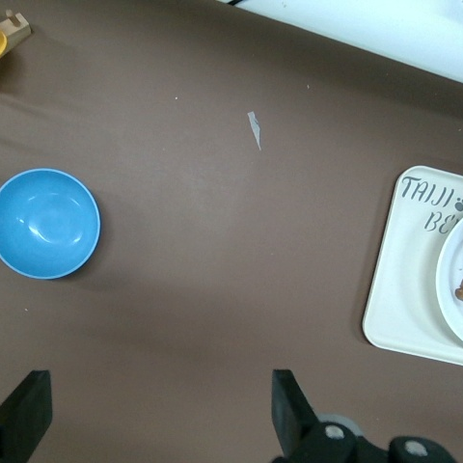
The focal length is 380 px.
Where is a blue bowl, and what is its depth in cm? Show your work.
Pixel: (42, 214)
Opposite edges: (4, 184), (83, 263)
Size in pixels = √((83 − 4)² + (263 − 184)²) = 112 px
Actual size ≈ 13.6 cm
Depth = focal length × actual size ÷ size in pixels = 380 × 13.6 ÷ 112 = 46.1 cm
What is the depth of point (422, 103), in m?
0.54
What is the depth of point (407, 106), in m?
0.54
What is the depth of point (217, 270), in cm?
52.5
